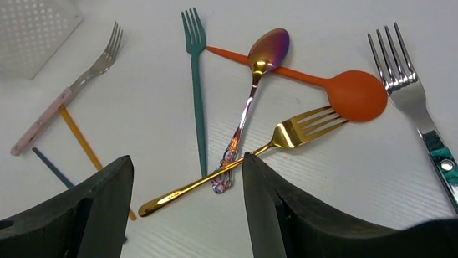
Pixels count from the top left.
If a banner gradually covered the image from the top down, which of the teal fork at (194, 31) or the orange spoon at (358, 96) would be hidden first?
the teal fork
Someone meant to say 'the left one' of the teal fork at (194, 31) and the silver fork at (400, 79), as the camera sees them, but said 'the right one' by mistake. Which did they intend, the silver fork at (400, 79) or the teal fork at (194, 31)?
the teal fork
If this photo were flipped vertically, which side of the gold fork at (298, 130) would the silver fork at (400, 79) appear on, left or right?
right
Cropping away the upper part of the picture bit by bit, which of the silver fork at (400, 79) or the teal fork at (194, 31) is the last to remain?
the silver fork
